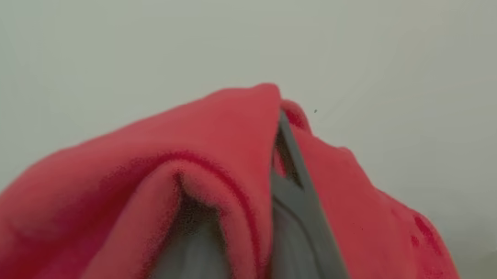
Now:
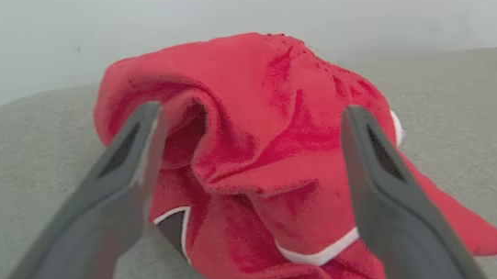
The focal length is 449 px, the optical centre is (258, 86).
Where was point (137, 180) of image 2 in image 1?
moved
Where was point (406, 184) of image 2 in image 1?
on the gripper
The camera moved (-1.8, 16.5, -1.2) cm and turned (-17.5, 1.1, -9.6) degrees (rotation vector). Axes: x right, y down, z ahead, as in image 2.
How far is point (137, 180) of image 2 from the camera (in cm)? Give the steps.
In image 1: it moved, so can't triangulate
Estimated depth ≈ 8.5 cm
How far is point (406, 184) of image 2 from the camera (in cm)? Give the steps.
In image 1: it moves with the camera, so can't triangulate
Estimated depth ≈ 8.4 cm
